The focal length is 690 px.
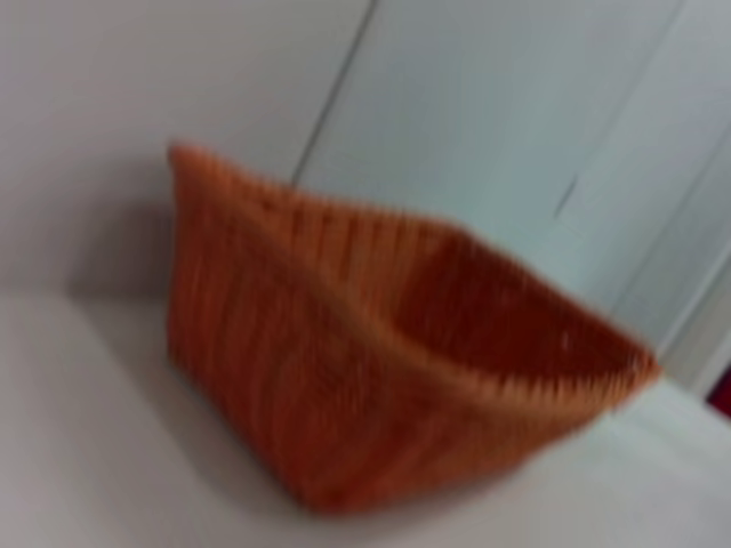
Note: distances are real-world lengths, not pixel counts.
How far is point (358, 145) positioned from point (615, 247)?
45.8 cm

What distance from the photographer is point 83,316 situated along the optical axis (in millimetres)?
437

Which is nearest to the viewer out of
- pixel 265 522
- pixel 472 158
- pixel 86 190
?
pixel 265 522

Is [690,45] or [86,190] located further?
[690,45]

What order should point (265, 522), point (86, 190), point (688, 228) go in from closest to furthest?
point (265, 522) < point (86, 190) < point (688, 228)

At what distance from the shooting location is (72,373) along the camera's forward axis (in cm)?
38.2

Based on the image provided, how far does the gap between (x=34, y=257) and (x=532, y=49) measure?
426 mm

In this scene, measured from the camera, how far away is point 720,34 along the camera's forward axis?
750mm

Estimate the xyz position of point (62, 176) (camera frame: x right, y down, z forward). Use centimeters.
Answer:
(-17.9, -6.1, 42.5)

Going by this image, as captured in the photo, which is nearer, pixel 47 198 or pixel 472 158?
pixel 47 198

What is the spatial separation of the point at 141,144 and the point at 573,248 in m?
0.532

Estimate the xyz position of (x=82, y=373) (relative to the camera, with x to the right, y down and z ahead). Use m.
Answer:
(-0.151, 0.053, 0.386)

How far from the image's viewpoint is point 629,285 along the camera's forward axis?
37.09 inches

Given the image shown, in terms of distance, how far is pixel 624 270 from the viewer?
0.906 m

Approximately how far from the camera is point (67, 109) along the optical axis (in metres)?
0.408

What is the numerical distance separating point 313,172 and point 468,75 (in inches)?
6.16

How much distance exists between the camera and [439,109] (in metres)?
0.570

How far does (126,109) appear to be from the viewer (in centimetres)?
42.8

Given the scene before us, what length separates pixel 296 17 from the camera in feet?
1.517

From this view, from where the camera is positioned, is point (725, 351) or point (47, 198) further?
point (725, 351)

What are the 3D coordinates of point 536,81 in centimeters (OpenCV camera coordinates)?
(15.8, -17.4, 62.2)

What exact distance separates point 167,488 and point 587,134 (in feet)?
1.805

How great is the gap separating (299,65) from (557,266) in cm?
44.1
